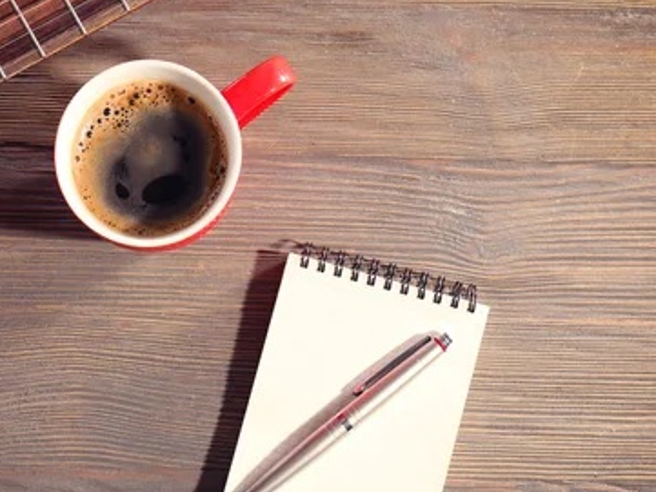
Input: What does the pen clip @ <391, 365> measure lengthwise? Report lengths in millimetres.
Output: 46
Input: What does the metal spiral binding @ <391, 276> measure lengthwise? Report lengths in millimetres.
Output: 85
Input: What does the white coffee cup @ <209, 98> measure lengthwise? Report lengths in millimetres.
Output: 113
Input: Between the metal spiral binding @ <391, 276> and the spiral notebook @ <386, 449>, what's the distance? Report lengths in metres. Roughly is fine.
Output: 0.08
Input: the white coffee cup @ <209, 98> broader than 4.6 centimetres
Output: yes
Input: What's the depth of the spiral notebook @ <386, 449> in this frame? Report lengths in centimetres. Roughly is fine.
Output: 57
